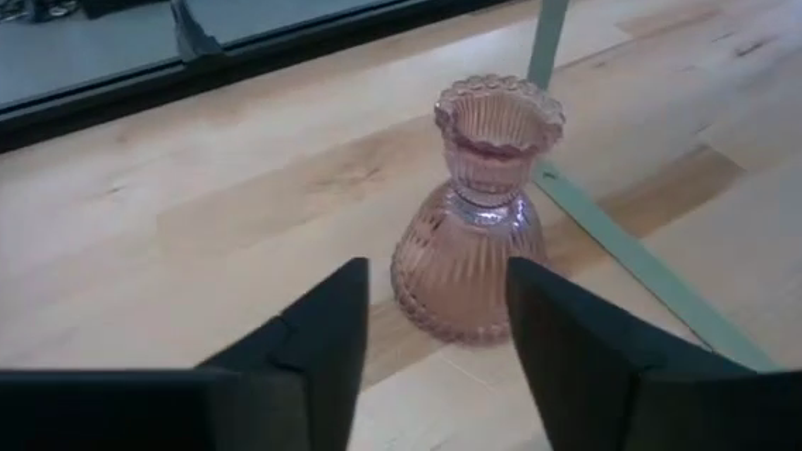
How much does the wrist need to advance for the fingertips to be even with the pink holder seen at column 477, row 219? 0.062 metres.
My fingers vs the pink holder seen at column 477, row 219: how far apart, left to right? Right: 0.019 metres.
